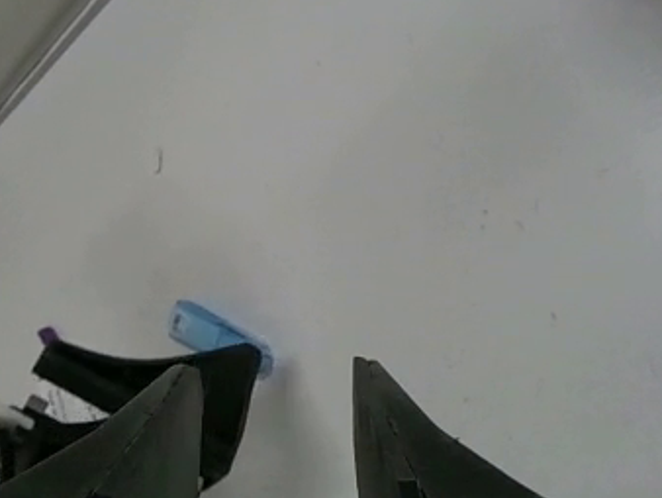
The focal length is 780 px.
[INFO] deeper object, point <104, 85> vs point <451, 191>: point <104, 85>
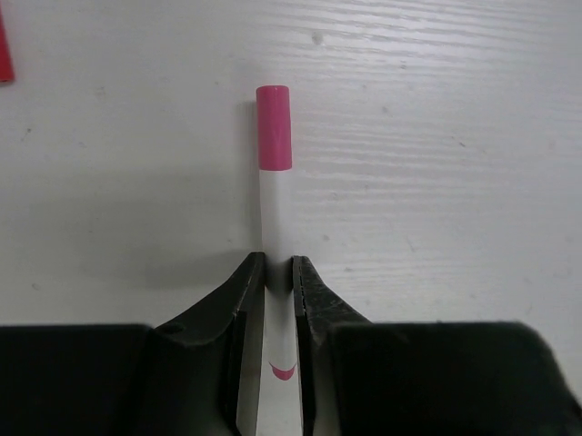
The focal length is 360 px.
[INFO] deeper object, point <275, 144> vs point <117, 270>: point <117, 270>
